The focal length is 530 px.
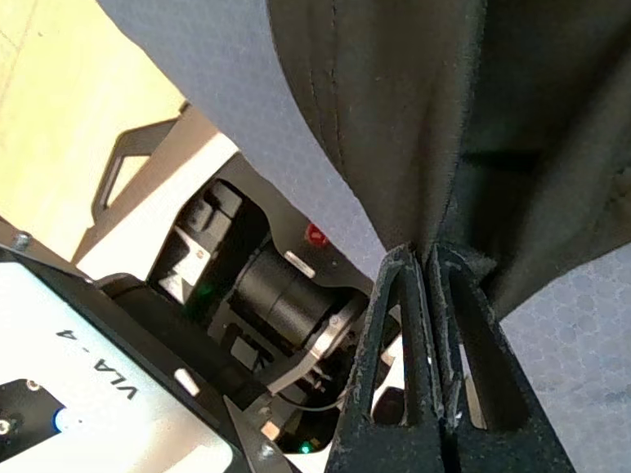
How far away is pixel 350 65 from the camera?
0.153m

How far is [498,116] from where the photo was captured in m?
0.152

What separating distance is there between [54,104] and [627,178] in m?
1.160

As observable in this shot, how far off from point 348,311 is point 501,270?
1.864 feet

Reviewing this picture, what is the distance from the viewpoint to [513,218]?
137 millimetres

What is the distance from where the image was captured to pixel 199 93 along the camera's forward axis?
0.242 m

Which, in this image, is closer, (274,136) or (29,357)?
(274,136)

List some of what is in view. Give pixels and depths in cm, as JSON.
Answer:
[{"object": "cloth", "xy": [590, 86], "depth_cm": 13.2}]

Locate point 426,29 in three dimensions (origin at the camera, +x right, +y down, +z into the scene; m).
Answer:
(0.029, -0.053, 0.134)

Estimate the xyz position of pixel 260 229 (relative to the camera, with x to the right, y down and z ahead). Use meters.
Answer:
(-0.069, -0.009, 0.703)

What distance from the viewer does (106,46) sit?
3.374 feet

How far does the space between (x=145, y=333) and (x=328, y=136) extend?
262 millimetres

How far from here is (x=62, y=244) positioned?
1.152m

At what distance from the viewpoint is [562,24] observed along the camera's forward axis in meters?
0.132

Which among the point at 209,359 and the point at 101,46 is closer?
the point at 209,359

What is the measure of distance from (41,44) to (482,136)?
114.6 cm

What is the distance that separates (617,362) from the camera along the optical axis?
0.174 m

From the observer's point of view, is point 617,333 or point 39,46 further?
point 39,46
